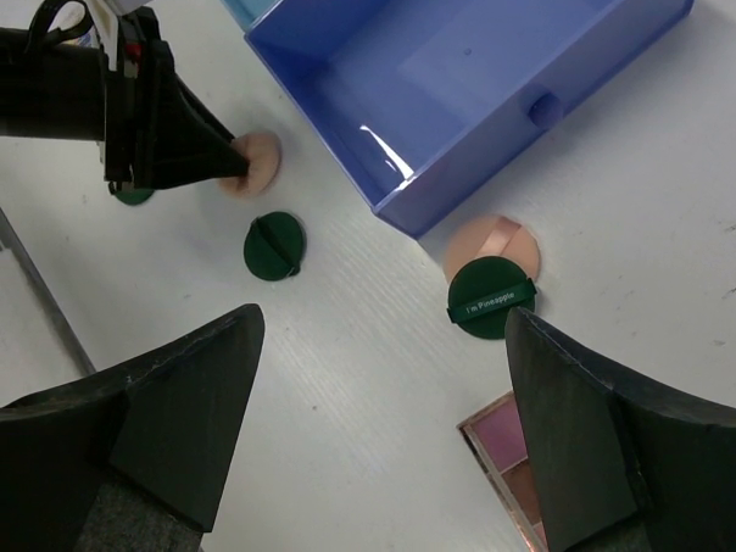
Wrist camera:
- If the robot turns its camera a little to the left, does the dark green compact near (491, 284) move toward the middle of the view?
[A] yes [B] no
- B
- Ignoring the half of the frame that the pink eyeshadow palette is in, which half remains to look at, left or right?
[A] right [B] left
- B
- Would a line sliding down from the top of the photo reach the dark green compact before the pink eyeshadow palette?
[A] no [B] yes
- B
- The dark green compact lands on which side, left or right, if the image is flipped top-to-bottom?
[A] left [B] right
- B
